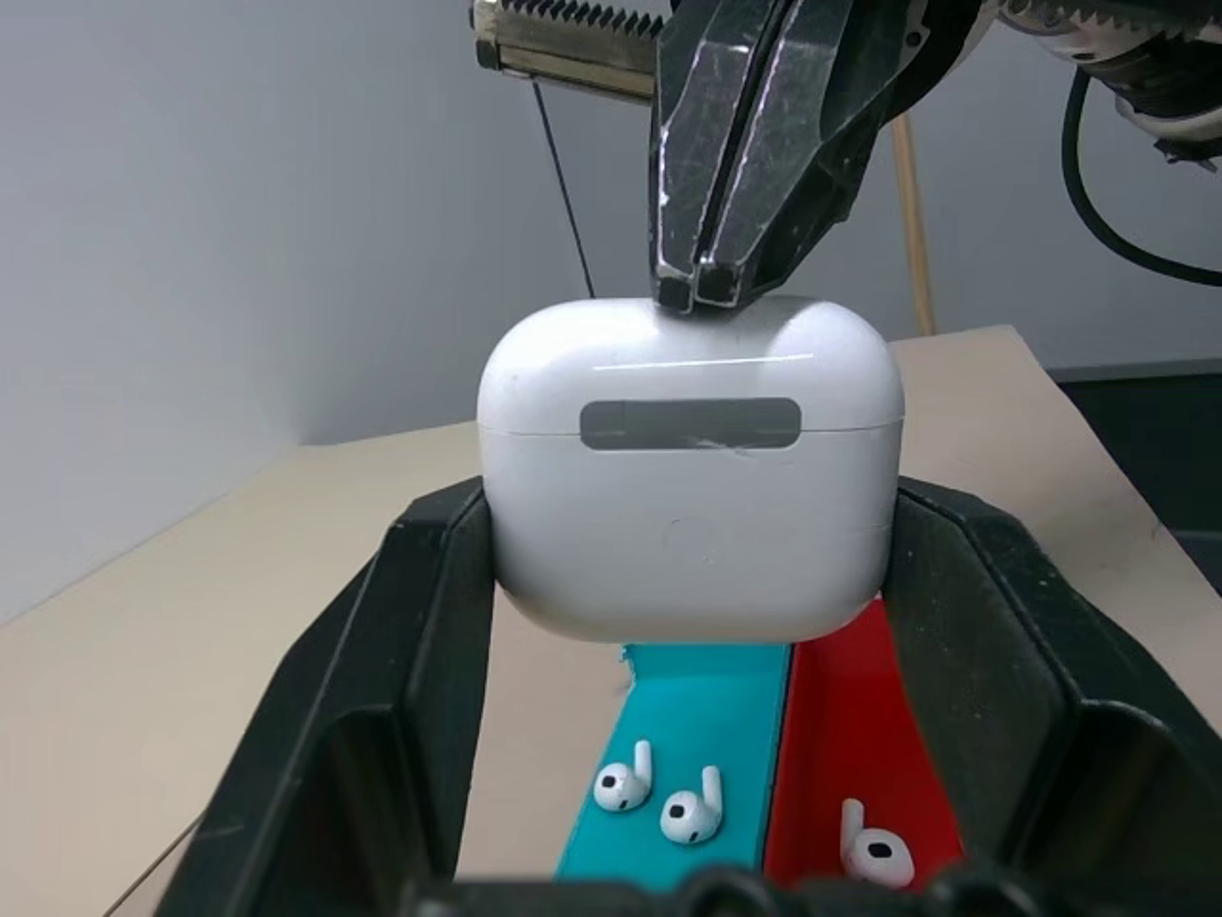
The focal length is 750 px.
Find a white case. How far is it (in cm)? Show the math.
Position in the image: (688, 488)
Edges: (482, 469), (898, 469)
Size in pixels = 898 − 482 = 416 px
True size ≈ 4.9 cm
Distance = focal length × true size ÷ size in pixels = 750 × 4.9 ÷ 416 = 8.8 cm
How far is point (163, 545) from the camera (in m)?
0.751
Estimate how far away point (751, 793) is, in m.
0.253
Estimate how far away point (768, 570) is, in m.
0.089
